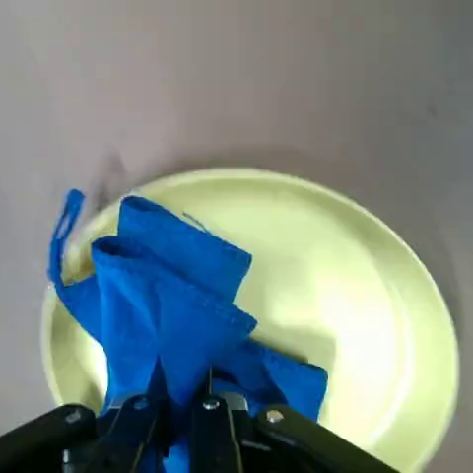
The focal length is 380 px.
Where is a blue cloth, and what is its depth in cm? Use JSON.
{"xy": [161, 312], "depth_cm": 13.3}
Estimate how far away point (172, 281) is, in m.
0.137
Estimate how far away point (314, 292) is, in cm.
17.7
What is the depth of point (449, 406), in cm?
17.4
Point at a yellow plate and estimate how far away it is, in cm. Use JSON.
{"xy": [340, 296], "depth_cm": 17.5}
